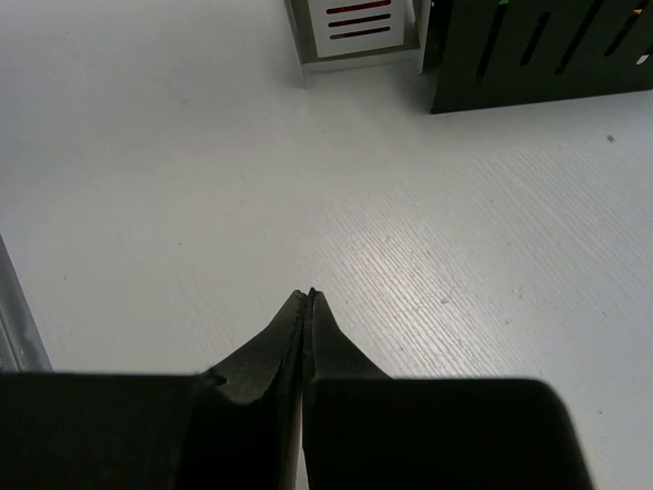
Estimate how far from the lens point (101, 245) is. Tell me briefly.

From the lens, point (101, 245) is about 37.4 centimetres away.

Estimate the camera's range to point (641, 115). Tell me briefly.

Measured from the camera, point (641, 115) is 36.3 centimetres away.

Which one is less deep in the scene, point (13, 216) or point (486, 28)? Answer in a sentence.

In this photo, of point (13, 216) and point (486, 28), the one closer to the camera is point (486, 28).

